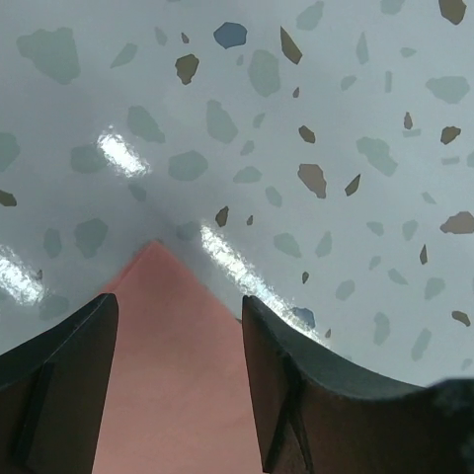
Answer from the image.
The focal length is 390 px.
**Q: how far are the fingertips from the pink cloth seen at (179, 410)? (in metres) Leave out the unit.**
0.082

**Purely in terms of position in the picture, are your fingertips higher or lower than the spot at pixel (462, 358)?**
higher

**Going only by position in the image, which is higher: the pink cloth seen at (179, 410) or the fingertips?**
the fingertips

